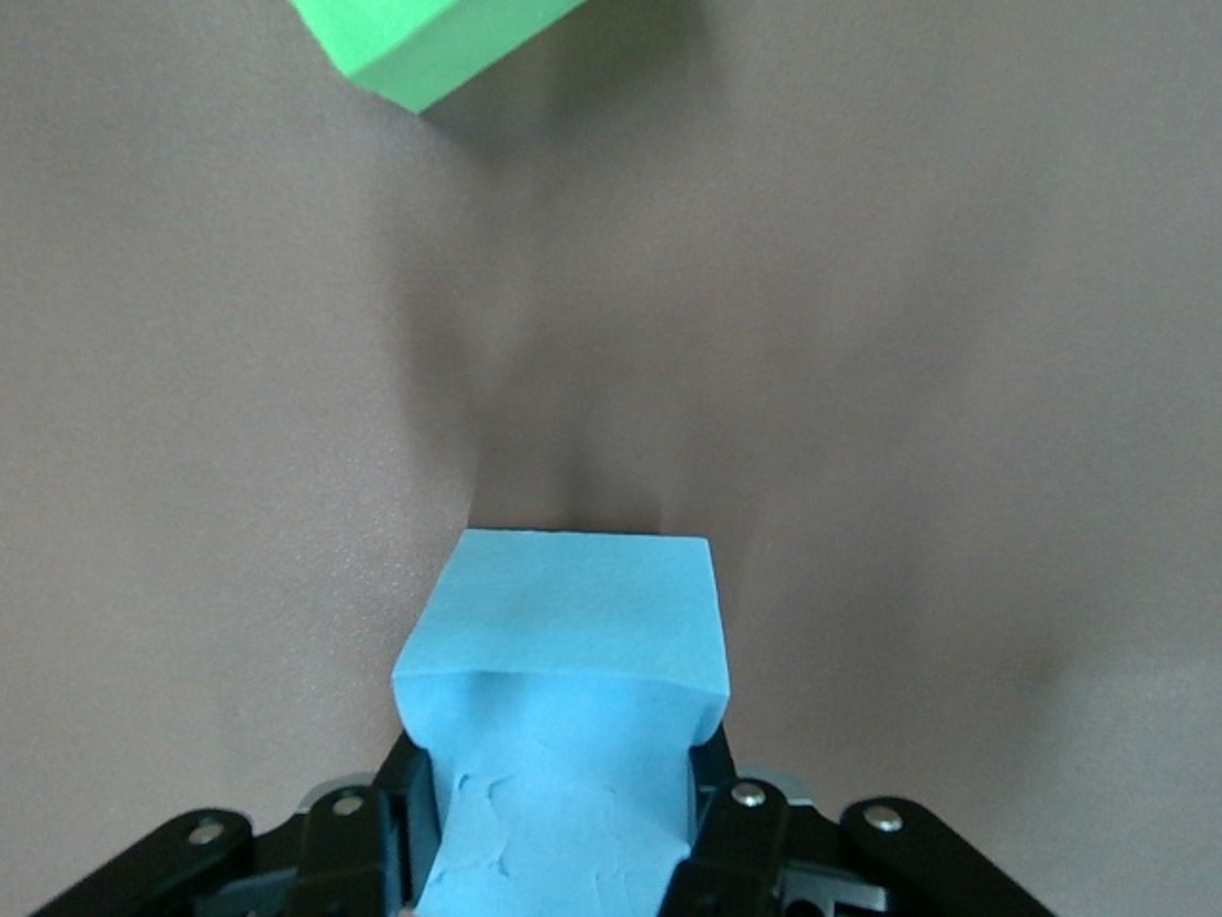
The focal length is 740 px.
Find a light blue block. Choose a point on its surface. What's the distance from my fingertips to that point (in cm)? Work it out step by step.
Where the fingertips would meet: at (566, 730), depth: about 16.4 cm
Light blue block: at (562, 677), depth: about 12.3 cm
Forward = object depth - fingertip depth = 12.3 - 16.4 = -4.1 cm
Right of the fingertips: about 0.2 cm
Down from the fingertips: about -2.4 cm
Distance = sqrt(forward^2 + right^2 + down^2) = sqrt((-4.1)^2 + 0.2^2 + (-2.4)^2) = 4.8 cm
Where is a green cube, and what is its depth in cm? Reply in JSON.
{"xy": [409, 52], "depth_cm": 10.0}
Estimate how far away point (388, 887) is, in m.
0.090
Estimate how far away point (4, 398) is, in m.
0.161
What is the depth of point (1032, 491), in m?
0.187
